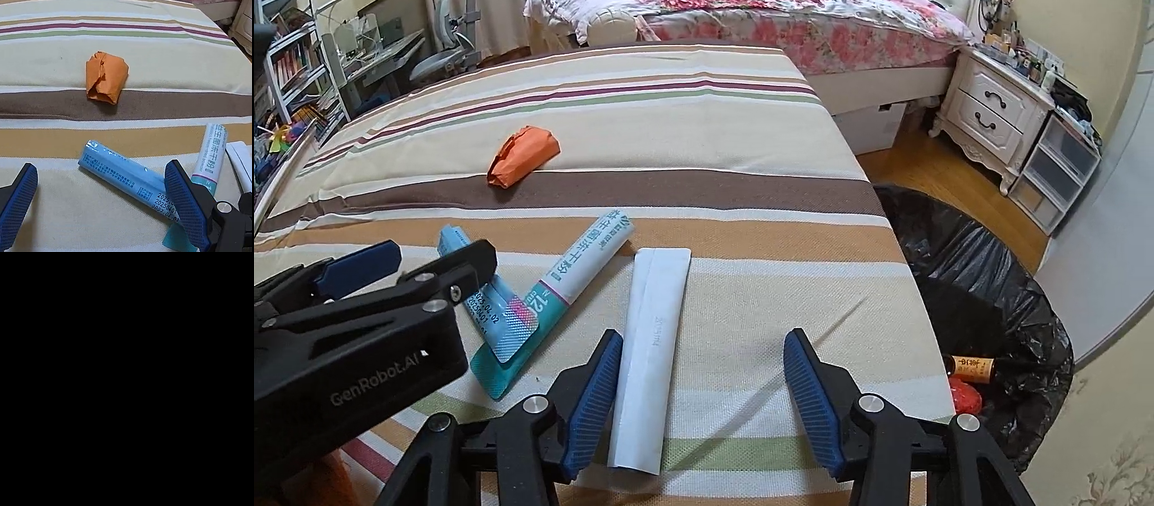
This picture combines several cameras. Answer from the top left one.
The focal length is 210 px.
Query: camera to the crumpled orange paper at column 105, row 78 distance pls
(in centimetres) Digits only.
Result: 16.1
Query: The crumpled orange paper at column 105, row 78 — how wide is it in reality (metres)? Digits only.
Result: 0.034
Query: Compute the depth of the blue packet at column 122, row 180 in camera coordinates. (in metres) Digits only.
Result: 0.116
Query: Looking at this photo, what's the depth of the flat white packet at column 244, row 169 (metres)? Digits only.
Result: 0.128
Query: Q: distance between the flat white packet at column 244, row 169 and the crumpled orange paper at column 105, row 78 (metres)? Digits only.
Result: 0.131
